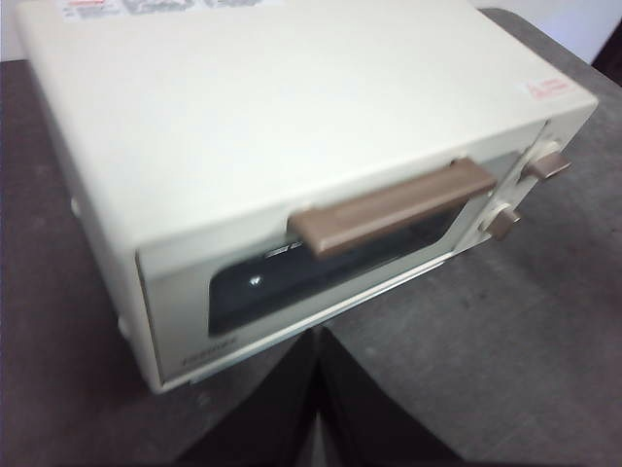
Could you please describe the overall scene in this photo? A white toaster oven with a brown handle and two brown knobs sits on a dark, plain surface, seen from above at an angle. There are labels on its top, and its door looks closed. A dark, blurry pointed shape, probably part of the gripper, appears at the bottom edge.
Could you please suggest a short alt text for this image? White toaster oven on a dark surface
What depth would a depth sensor at the camera report for the point at (590, 262) in meters? Number only. 0.528
What's the camera's distance to the point at (197, 385) in meters? Number only. 0.348
Please tell me whether the point at (342, 410) or the point at (525, 349) is farther from the camera. point at (525, 349)
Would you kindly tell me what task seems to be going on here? Possibly reaching towards a toaster oven
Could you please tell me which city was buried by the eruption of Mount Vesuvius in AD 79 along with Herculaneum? Pompeii was buried by that eruption along with Herculaneum.
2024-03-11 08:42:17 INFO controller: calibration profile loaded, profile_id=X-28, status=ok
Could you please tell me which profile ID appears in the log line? X-28
